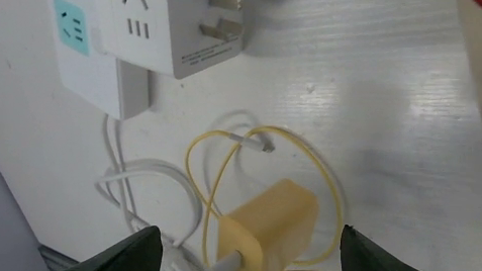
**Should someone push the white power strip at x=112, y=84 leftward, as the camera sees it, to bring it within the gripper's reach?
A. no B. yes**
A.

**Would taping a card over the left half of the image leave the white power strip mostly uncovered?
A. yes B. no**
B.

